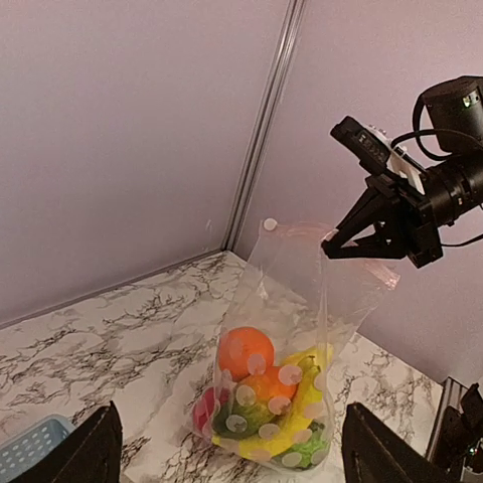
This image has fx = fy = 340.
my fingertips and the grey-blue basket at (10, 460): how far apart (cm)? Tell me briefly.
Close to 35.9 centimetres.
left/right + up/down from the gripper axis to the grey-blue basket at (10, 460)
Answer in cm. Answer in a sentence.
Move 24.6 centimetres left and 24.6 centimetres down.
